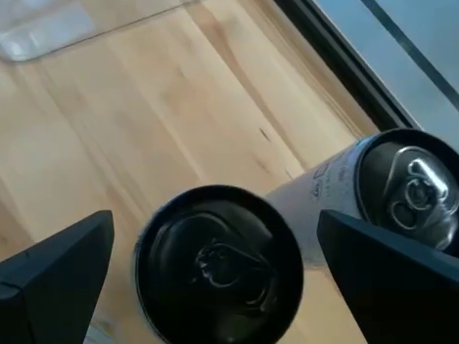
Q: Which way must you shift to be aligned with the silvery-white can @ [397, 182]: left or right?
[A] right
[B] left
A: A
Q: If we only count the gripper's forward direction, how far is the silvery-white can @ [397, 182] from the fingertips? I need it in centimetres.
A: 1.6 centimetres
